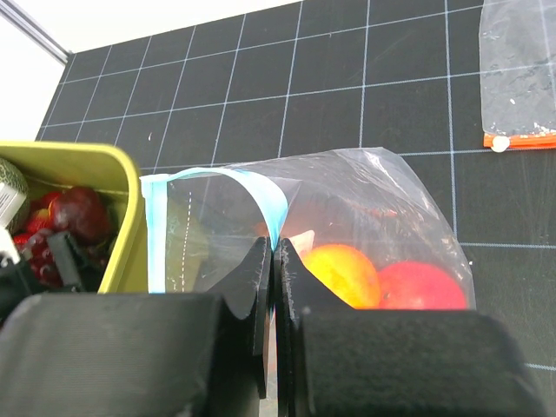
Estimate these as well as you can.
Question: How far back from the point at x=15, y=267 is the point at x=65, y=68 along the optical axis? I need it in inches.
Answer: 17.3 inches

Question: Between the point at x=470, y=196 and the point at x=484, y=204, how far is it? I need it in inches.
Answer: 0.6 inches

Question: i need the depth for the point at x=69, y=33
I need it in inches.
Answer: 28.2 inches

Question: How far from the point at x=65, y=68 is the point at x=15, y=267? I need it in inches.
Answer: 24.1 inches

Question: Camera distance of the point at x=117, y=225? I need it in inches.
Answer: 18.1 inches

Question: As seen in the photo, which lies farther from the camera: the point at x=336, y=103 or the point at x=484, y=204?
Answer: the point at x=336, y=103

